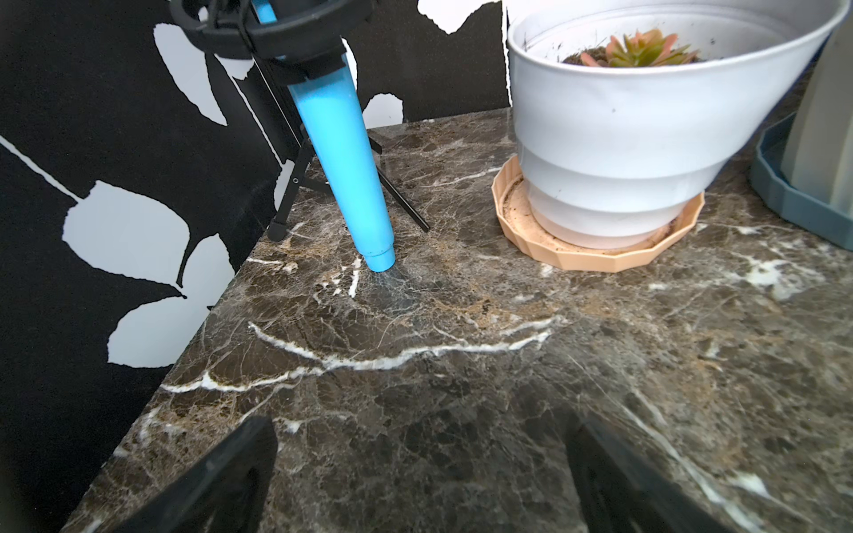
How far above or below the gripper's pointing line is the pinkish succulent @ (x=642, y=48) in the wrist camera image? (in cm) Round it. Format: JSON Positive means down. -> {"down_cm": -11}
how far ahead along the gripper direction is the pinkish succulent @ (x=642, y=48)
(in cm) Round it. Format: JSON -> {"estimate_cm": 13}
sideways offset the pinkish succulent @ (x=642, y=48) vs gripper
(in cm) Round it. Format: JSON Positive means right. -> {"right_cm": 12}
